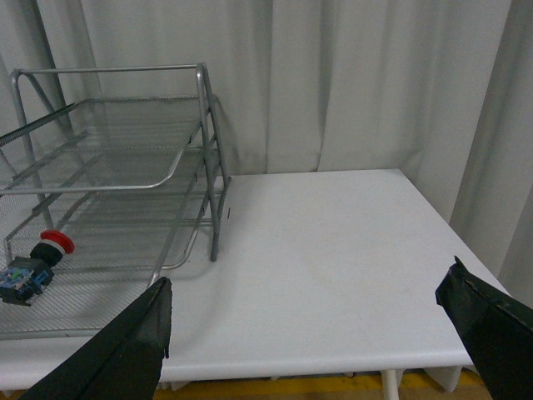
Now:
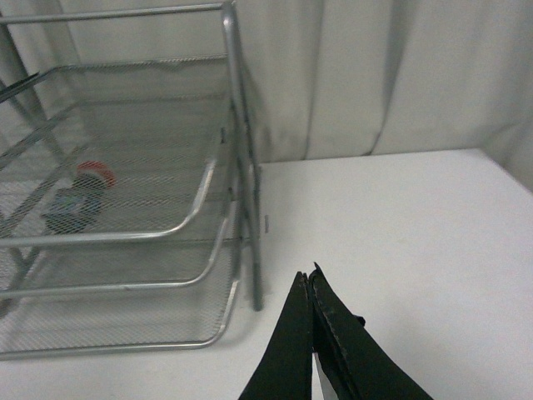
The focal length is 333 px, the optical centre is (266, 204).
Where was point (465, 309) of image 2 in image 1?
[351, 262]
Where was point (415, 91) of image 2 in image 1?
[341, 123]
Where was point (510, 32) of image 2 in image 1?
[402, 86]
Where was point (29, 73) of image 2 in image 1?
[67, 104]
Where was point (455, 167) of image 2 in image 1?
[376, 180]
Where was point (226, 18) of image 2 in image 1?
[199, 73]
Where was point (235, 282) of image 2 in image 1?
[196, 231]
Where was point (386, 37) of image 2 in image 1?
[316, 86]
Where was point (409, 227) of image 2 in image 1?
[329, 217]
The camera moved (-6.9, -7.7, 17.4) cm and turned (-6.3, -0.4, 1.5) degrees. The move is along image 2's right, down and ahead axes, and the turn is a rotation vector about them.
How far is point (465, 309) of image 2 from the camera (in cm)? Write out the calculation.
In image 1: (351, 262)
Lens distortion: small
Without the rotation = (351, 262) rotated by (6.3, 0.4, -1.5) degrees = (353, 223)
Shift in x = 353 - 465 = -112 px
Pixels from centre = 353 - 266 = 87 px
Depth = (focal length * move right - pixels from centre * move ahead) / shift = (333 * (-6.9) - 87 * 17.4) / (-112) = (-2297.7 - 1513.8) / (-112) = -3811.5 / (-112) = 34.0 cm
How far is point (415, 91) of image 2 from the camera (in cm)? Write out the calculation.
In image 1: (341, 123)
Lens distortion: small
Without the rotation = (341, 123) rotated by (6.3, 0.4, -1.5) degrees = (343, 81)
Shift in x = 343 - 415 = -72 px
Pixels from centre = 343 - 266 = 77 px
Depth = (focal length * move right - pixels from centre * move ahead) / shift = (333 * (-6.9) - 77 * 17.4) / (-72) = (-2297.7 - 1339.8) / (-72) = -3637.5 / (-72) = 50.5 cm
